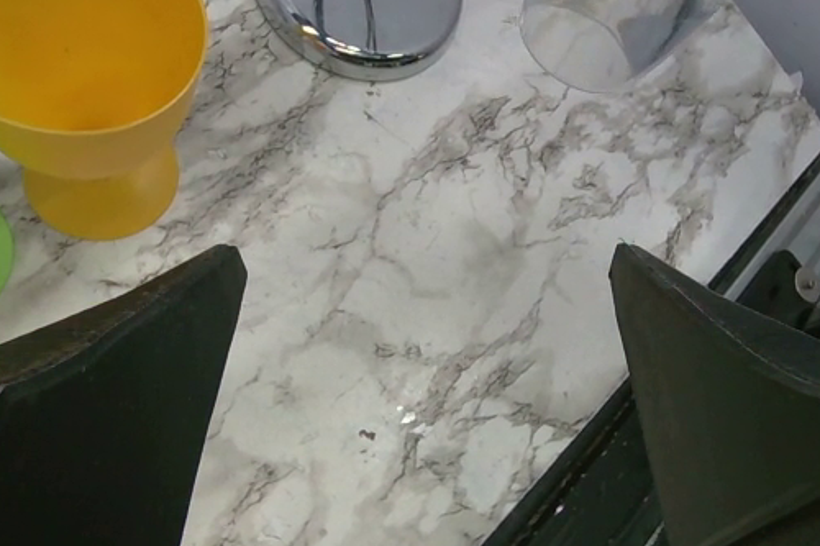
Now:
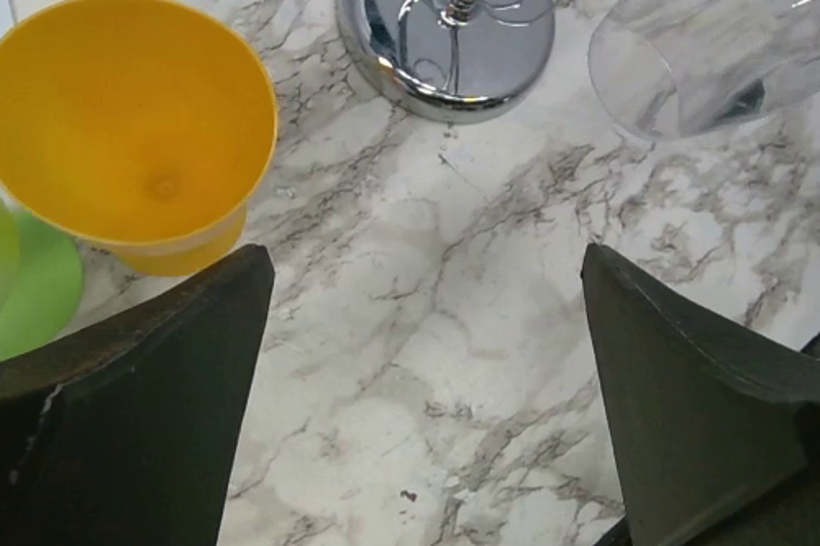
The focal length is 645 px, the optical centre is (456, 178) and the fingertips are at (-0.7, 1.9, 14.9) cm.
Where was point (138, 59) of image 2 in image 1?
out of view
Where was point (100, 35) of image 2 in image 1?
out of view
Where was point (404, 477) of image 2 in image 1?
[361, 418]
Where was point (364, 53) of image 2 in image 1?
[284, 20]
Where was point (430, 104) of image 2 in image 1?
[351, 63]
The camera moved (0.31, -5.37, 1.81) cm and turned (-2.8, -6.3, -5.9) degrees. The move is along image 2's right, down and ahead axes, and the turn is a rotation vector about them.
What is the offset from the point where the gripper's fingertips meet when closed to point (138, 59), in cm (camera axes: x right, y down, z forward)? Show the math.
In image 1: out of view, so can't triangulate
Estimated depth ~ 23.5 cm
Right of the camera = (x - centre x) * depth / focal length = (138 - 456) * 23.5 / 645 = -11.6 cm
Down from the camera = (y - centre y) * depth / focal length = (59 - 178) * 23.5 / 645 = -4.3 cm
Offset = (right, down, depth) - fingertips = (-11.6, -4.3, 23.5) - (-0.7, 1.9, 14.9) = (-10.9, -6.2, 8.6) cm
Between the fingers? no
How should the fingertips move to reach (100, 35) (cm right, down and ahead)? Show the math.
In image 1: out of view, so can't triangulate
Estimated depth ~ 21.4 cm
Right of the camera = (x - centre x) * depth / focal length = (100 - 456) * 21.4 / 645 = -11.8 cm
Down from the camera = (y - centre y) * depth / focal length = (35 - 178) * 21.4 / 645 = -4.7 cm
Offset = (right, down, depth) - fingertips = (-11.8, -4.7, 21.4) - (-0.7, 1.9, 14.9) = (-11.1, -6.6, 6.5) cm
Between the fingers? no
